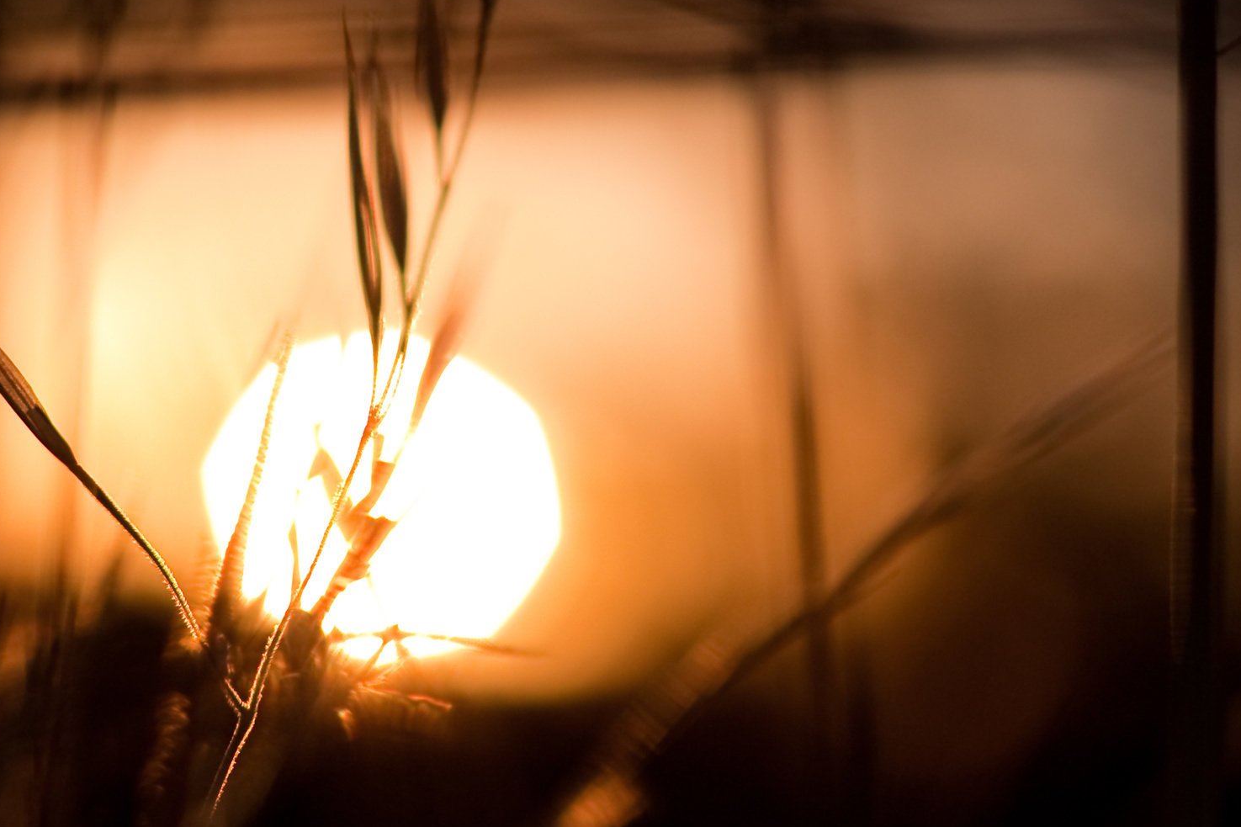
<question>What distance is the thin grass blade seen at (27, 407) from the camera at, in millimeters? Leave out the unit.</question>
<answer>87</answer>
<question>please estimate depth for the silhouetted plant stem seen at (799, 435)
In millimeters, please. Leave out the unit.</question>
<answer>164</answer>
